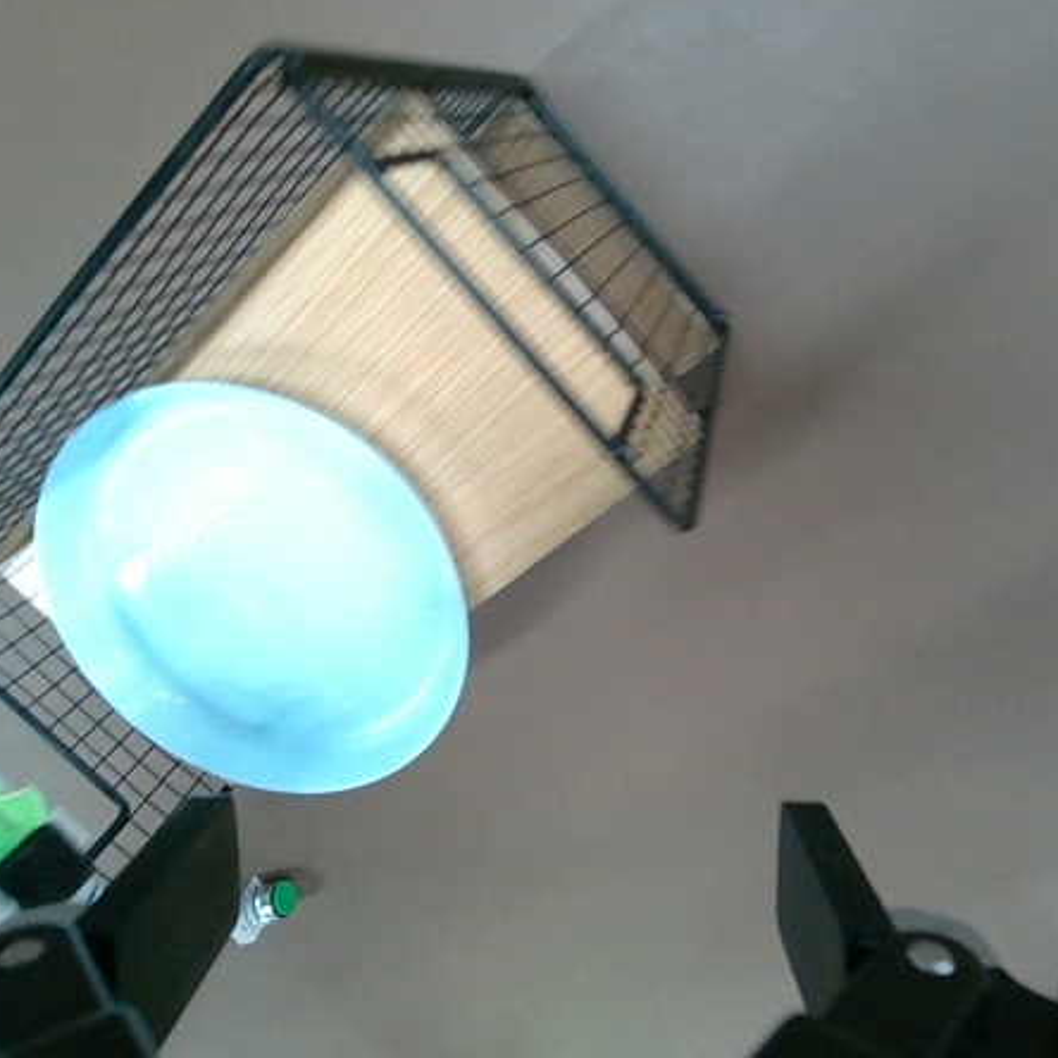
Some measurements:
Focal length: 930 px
### Edge to edge, how wide is the plate? Measure in mm. Format: JSON
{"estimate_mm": 183}

